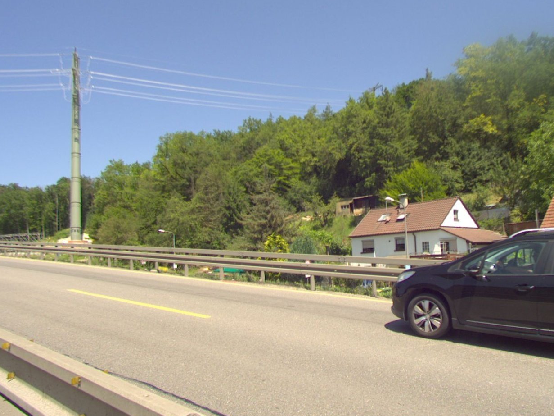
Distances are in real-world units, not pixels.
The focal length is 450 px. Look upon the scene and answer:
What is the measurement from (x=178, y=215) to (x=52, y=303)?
208 ft

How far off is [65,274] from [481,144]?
6184cm

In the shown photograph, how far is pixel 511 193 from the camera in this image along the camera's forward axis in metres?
46.4

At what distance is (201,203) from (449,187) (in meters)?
40.7

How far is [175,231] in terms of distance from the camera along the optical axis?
73.4 meters

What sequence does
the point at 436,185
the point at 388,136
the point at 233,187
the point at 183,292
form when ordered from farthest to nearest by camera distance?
the point at 233,187, the point at 388,136, the point at 436,185, the point at 183,292

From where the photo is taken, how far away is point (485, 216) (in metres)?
48.5

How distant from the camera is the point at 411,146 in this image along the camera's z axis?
205 ft

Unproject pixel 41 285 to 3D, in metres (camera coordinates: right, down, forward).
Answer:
(-6.80, 2.18, 13.45)

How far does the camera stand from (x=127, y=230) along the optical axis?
81105 millimetres

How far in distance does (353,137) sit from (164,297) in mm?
72303

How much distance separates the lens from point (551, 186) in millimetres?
37693

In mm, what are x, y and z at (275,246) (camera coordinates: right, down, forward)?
(-41, 3616, 43724)

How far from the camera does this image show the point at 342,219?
230 ft

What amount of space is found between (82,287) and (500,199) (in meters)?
53.3

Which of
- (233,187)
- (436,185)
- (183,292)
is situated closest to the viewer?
(183,292)

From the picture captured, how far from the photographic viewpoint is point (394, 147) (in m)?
60.6

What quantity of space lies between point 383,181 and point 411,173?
9436 mm

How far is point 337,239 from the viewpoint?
5404cm

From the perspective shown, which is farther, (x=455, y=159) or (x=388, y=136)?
(x=388, y=136)

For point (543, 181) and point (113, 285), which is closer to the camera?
point (113, 285)

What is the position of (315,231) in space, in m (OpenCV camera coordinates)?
(6.23, 3.73, 71.31)
